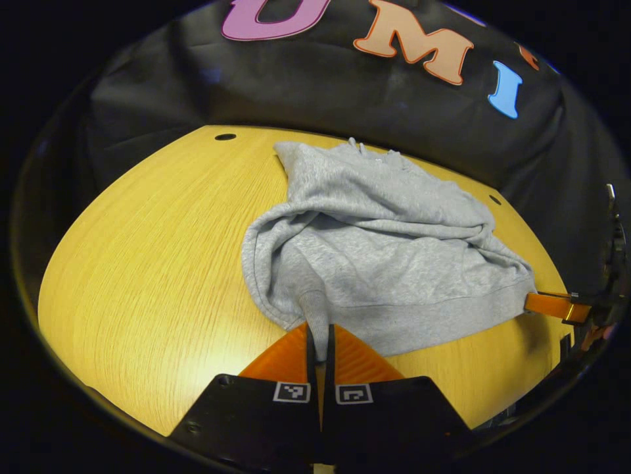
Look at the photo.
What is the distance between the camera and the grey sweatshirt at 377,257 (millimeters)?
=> It's roughly 217 mm from the lens.
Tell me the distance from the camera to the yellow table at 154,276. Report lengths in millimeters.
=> Close to 159 mm.
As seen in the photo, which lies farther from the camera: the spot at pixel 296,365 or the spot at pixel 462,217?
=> Probably the spot at pixel 462,217.
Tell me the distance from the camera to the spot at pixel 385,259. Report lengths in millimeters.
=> Roughly 216 mm.
